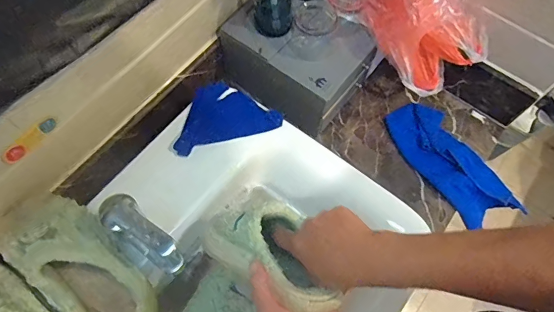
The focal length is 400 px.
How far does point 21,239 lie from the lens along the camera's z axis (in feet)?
1.649

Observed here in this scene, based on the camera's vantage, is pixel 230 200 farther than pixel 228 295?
Yes

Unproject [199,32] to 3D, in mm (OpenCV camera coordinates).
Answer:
(-124, -198, 646)

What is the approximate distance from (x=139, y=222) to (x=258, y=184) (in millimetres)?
223

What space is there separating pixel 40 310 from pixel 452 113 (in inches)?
28.36

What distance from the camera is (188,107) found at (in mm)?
639

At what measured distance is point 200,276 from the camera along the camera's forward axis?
23.68 inches

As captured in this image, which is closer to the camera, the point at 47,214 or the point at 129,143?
the point at 47,214

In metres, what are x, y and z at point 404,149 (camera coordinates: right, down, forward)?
(0.229, -0.012, 0.726)

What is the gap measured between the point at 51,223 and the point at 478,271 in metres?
0.487

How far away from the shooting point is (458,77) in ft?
2.429

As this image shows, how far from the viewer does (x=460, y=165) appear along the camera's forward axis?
697 mm

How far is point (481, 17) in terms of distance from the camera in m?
0.634

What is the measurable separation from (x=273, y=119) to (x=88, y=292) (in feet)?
1.149

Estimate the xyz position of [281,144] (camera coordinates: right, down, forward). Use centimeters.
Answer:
(0.7, -1.8, 63.5)

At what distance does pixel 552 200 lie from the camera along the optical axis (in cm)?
133.1

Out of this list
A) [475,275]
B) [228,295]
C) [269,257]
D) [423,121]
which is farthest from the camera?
[423,121]

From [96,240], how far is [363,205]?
37.7 cm

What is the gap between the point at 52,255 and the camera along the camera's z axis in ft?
1.522

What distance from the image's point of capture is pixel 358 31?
678mm

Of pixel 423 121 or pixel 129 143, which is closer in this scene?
pixel 129 143

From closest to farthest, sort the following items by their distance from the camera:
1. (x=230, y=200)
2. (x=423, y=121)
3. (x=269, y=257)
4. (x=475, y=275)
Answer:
1. (x=475, y=275)
2. (x=269, y=257)
3. (x=230, y=200)
4. (x=423, y=121)

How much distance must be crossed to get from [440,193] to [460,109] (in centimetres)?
17.4
